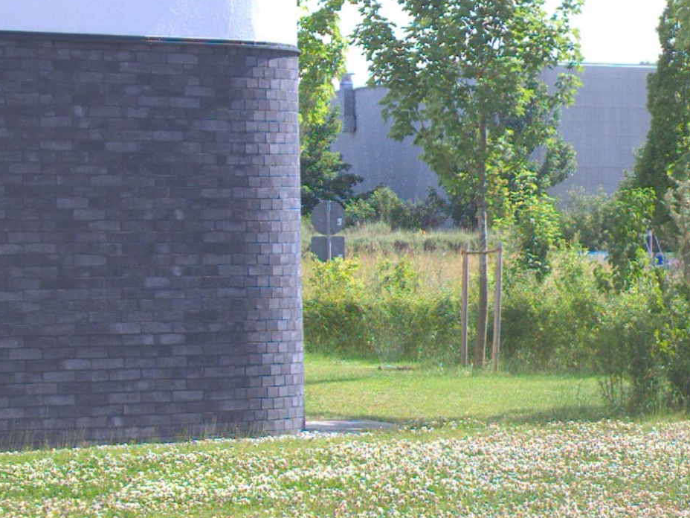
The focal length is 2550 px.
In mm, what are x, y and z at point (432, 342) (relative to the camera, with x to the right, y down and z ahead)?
(1134, 1079, 33033)

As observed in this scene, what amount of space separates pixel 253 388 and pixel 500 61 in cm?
983

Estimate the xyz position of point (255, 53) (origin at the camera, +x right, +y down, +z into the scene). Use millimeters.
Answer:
(-656, -1482, 18627)

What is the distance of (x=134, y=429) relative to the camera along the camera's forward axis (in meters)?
18.1

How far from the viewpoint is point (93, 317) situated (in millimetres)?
17956

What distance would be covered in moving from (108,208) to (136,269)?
49 centimetres

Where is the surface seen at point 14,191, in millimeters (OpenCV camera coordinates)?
(-2282, -461, 17640)

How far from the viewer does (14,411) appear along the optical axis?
17.7m

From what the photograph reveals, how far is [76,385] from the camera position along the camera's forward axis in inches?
704

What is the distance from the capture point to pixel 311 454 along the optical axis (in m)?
16.8

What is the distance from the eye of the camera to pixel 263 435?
18418 mm

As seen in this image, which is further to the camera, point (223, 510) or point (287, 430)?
point (287, 430)

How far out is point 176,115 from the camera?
18.3 metres

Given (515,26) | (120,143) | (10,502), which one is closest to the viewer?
(10,502)

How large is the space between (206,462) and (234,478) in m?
1.23

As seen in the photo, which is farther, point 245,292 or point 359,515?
point 245,292

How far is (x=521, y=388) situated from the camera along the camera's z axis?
957 inches

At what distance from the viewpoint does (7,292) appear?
17.6 m

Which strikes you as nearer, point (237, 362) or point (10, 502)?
point (10, 502)

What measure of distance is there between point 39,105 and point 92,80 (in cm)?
44

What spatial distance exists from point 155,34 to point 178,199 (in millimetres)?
1180

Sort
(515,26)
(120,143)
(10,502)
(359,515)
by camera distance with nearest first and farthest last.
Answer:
(359,515), (10,502), (120,143), (515,26)

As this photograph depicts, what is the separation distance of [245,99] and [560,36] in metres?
9.93
